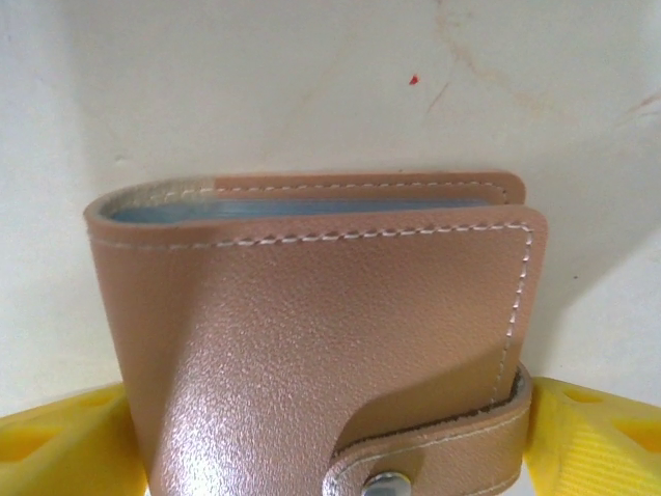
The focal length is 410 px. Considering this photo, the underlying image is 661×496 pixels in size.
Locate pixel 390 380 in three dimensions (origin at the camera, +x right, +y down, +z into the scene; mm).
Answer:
(11, 24, 75)

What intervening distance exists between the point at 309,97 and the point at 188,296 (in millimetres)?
40

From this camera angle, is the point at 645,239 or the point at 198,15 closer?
the point at 198,15

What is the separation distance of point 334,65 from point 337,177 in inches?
0.78

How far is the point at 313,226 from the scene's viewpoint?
64 millimetres

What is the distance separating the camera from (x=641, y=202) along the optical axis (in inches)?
3.37

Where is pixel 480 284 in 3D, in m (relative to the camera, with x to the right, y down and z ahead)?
(0.026, 0.006, 0.071)

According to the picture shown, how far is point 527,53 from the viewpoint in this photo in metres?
0.073

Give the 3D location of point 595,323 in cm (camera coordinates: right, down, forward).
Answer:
(6.3, 1.8, 9.7)

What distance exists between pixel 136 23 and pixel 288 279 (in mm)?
49

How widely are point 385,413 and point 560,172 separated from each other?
0.059 metres

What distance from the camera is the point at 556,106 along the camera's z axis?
0.077 meters

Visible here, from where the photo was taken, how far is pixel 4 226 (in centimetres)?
7.8

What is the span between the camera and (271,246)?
0.210ft

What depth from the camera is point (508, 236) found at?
0.068 metres

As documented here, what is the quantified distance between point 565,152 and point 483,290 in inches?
1.35

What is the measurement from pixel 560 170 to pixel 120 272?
84 millimetres

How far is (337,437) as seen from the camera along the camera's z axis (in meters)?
0.078

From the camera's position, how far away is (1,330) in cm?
8.6
